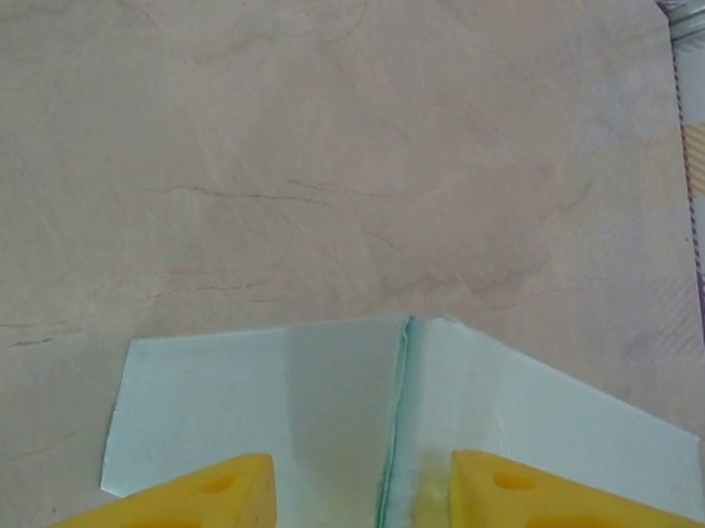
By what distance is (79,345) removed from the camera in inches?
6.01

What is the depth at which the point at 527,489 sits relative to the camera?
2.97 inches

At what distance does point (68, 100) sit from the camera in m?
0.16

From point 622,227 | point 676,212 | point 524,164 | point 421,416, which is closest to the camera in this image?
point 421,416

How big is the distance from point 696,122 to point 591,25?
29.0cm

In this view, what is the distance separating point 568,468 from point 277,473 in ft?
0.21

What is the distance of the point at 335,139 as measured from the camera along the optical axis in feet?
0.76

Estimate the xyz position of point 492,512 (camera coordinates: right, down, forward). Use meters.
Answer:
(0.017, 0.030, 0.069)

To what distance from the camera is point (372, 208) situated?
24.2 centimetres

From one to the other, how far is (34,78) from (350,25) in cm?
13.7

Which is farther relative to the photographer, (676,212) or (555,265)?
(676,212)

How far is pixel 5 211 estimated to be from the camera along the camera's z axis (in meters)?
0.14

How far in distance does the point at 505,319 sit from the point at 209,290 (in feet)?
0.58

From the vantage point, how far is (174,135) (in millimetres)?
181

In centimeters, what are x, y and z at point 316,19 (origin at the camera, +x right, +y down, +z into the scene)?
(-1.5, -9.9, 23.4)

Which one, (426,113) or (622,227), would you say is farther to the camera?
(622,227)

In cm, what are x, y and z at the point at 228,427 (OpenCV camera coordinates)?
(-2.6, 3.4, 11.9)

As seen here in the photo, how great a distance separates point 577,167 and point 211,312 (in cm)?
30.4

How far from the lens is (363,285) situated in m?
0.23

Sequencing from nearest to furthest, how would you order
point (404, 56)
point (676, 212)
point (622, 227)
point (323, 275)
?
point (323, 275) < point (404, 56) < point (622, 227) < point (676, 212)

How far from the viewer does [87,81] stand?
164 millimetres

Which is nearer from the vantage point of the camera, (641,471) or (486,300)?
(641,471)

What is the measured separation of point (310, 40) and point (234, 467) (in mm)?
189
